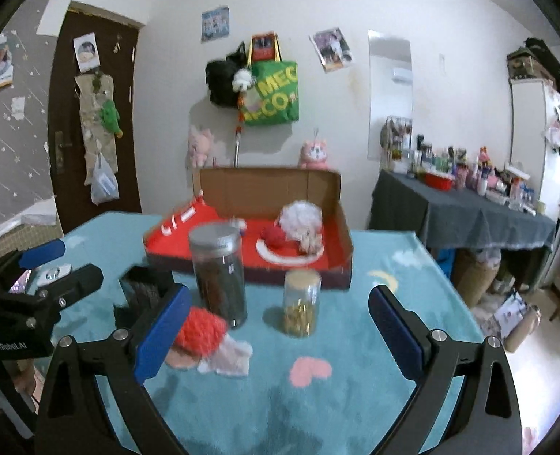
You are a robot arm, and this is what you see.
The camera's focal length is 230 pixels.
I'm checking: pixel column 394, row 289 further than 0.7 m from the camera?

no

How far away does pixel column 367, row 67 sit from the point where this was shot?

Roughly 1.059 m from the viewpoint.

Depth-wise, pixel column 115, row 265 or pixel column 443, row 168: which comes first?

That's pixel column 115, row 265.

